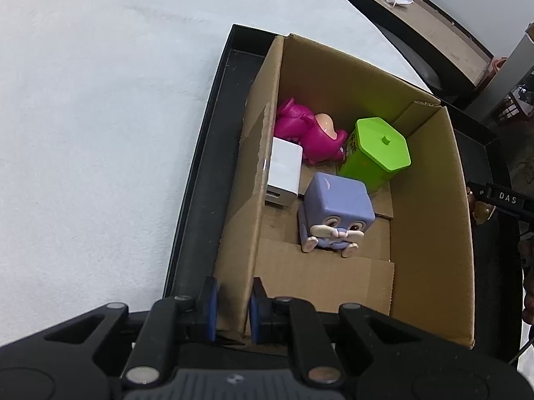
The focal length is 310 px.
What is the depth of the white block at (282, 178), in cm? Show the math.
Real span ≈ 5.2 cm
Opposite edges: (280, 206), (287, 141)
Apparent span = sqrt((287 - 280)^2 + (206 - 141)^2) = 65 px
Depth = focal length * real span / apparent span = 310 * 5.2 / 65 = 24.8 cm
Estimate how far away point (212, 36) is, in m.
0.327
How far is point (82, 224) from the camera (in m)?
0.218
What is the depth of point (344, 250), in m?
0.227
